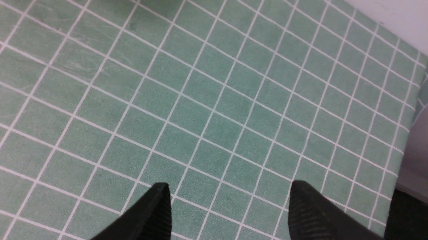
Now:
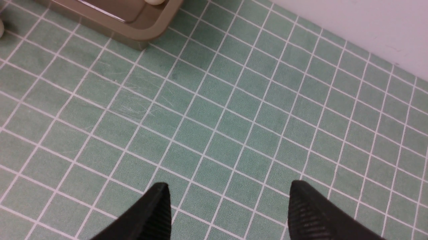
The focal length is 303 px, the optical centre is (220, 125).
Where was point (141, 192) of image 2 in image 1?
[95, 163]
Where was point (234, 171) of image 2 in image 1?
[201, 139]
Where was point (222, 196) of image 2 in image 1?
[187, 166]
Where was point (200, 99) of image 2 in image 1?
[163, 56]
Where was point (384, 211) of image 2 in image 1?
[351, 178]
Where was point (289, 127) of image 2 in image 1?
[263, 90]
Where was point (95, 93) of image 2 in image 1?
[33, 44]
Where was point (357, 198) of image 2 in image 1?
[327, 166]
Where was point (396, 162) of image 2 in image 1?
[368, 129]
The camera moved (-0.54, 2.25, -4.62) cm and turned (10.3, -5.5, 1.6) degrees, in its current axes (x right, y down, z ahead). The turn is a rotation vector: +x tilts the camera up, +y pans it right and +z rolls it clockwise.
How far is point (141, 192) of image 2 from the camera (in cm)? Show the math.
Same point in image 1: (95, 163)
Lens distortion: small
Corrected for the turn = (95, 163) rotated by (-10.3, 5.5, -1.6) degrees = (126, 221)
Disparity in y = 221 - 192 = 29 px
Pixels from centre = 221 - 125 = 96 px
Depth = (focal length × move down - pixels from centre × move ahead) / disparity = (303 × 2.25 - 96 × (-4.62)) / 29 = (681.75 - (-443.52)) / 29 = 1125.27 / 29 = 38.8 cm
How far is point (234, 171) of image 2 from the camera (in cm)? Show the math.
Same point in image 1: (201, 139)
Lens distortion: small
Corrected for the turn = (201, 139) rotated by (-10.3, 5.5, -1.6) degrees = (231, 195)
Disparity in y = 195 - 171 = 24 px
Pixels from centre = 195 - 125 = 70 px
Depth = (focal length × move down - pixels from centre × move ahead) / disparity = (303 × 2.25 - 70 × (-4.62)) / 24 = (681.75 - (-323.4)) / 24 = 1005.15 / 24 = 41.9 cm
